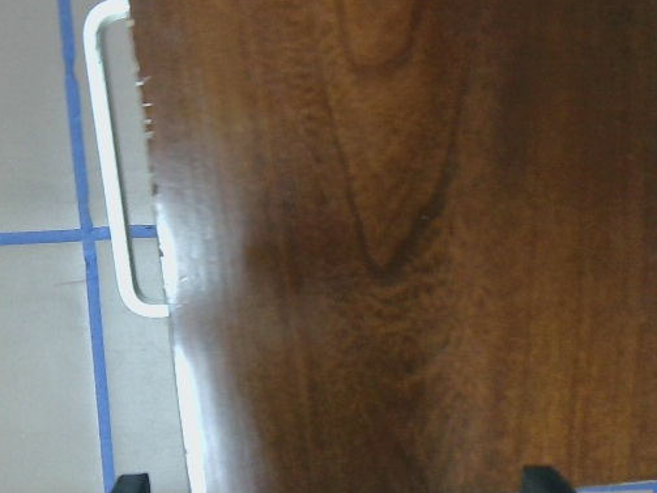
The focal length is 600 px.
L/R offset to the metal handle located at <99, 18> from the tips? In inches, please. Left: 4.4 inches.
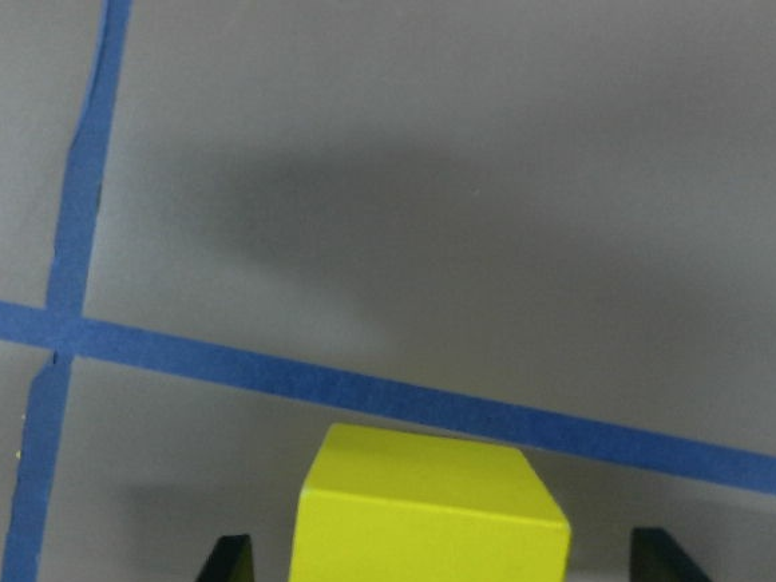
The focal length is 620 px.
L/R offset to the yellow block from the tips? In inches, please. Left: 0.2 inches.
